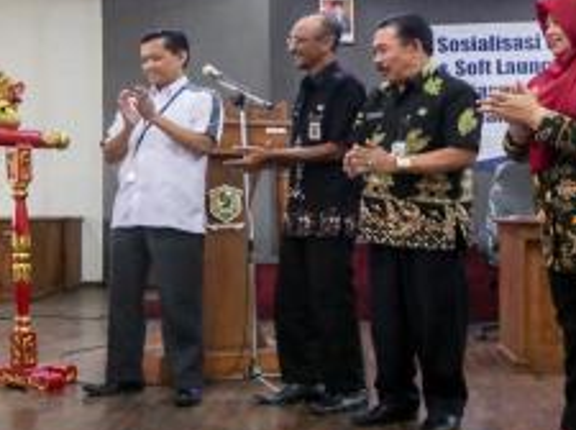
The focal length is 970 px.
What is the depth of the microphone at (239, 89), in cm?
342.2
